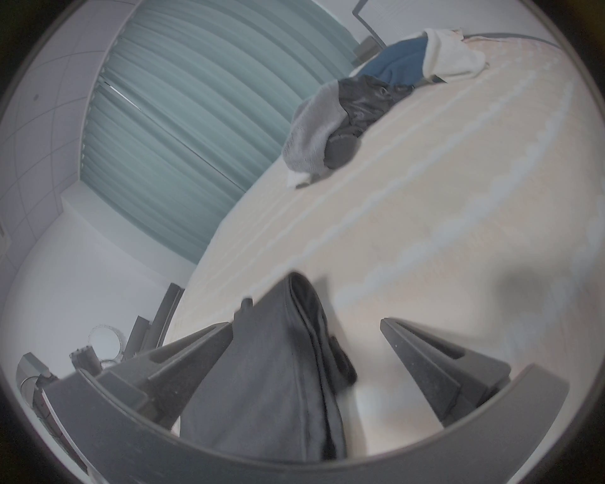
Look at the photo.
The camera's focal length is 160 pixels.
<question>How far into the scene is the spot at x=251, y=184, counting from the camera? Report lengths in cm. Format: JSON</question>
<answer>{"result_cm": 154.8}</answer>
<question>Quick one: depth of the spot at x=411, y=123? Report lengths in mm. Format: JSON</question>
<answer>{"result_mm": 171}</answer>
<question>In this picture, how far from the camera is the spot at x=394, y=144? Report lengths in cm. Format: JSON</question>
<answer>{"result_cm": 17.4}</answer>
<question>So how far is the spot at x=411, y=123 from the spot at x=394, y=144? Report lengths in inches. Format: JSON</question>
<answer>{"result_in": 2.1}</answer>
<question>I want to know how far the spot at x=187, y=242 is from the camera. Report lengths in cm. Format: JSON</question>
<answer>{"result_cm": 202.6}</answer>
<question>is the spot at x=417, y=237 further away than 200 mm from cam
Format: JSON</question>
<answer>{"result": false}</answer>
